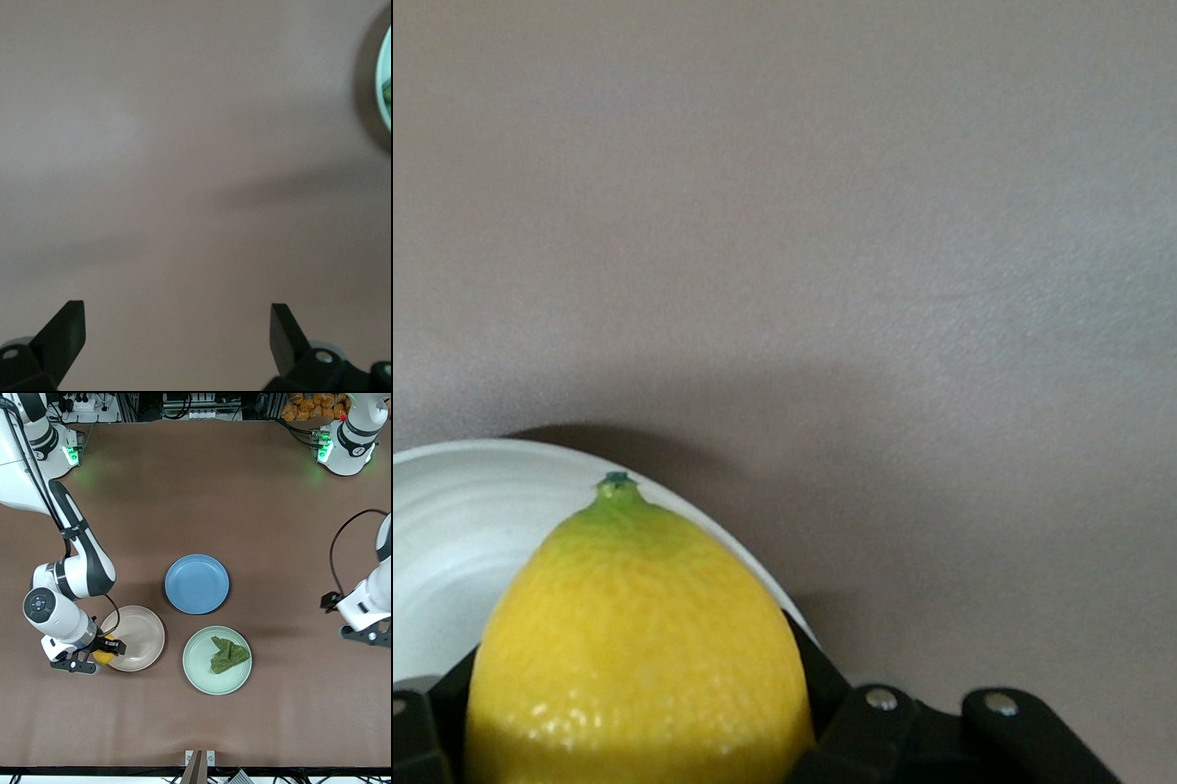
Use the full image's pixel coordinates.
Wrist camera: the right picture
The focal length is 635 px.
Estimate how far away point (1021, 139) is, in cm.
17.6
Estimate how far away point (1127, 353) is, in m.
0.173
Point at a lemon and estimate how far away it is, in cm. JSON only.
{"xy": [637, 644], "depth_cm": 9.9}
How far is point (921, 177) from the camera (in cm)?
18.1
